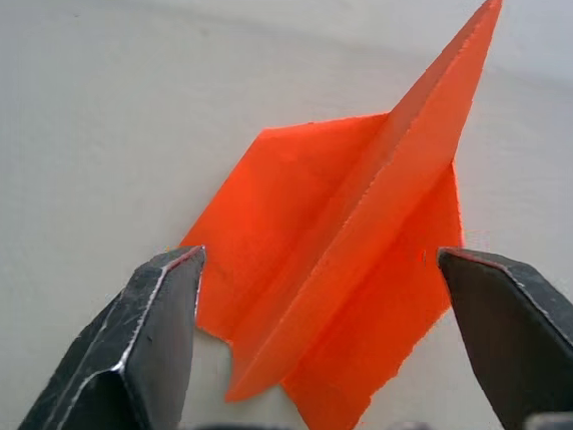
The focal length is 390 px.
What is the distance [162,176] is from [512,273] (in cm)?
10.7

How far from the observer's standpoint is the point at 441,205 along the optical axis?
0.380 ft

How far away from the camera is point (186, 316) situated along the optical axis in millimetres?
83

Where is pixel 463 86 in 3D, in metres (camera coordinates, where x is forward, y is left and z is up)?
(0.101, -0.047, 0.034)

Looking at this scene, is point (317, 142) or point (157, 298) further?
point (317, 142)

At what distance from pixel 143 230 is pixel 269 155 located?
1.94 inches

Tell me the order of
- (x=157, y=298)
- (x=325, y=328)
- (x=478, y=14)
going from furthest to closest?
1. (x=325, y=328)
2. (x=478, y=14)
3. (x=157, y=298)

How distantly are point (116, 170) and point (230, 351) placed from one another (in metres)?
0.072

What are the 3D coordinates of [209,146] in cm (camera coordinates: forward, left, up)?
(13.2, 2.6, 2.3)

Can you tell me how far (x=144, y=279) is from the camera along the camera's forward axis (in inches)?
2.93

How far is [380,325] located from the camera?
11.7 cm

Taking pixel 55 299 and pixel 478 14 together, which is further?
pixel 55 299

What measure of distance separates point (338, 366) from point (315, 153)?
66mm

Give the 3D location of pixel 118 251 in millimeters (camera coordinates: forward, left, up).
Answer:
(133, 56, -12)

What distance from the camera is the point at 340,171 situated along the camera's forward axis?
12.2cm

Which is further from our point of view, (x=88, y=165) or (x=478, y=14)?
(x=88, y=165)

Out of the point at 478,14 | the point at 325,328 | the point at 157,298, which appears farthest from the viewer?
the point at 325,328

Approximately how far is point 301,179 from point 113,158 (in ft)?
0.218

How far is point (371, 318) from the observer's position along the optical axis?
11.8cm

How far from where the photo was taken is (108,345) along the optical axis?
0.061 m

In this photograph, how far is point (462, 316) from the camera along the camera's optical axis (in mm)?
91

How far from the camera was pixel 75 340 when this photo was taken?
0.063 meters

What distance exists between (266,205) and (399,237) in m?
0.042
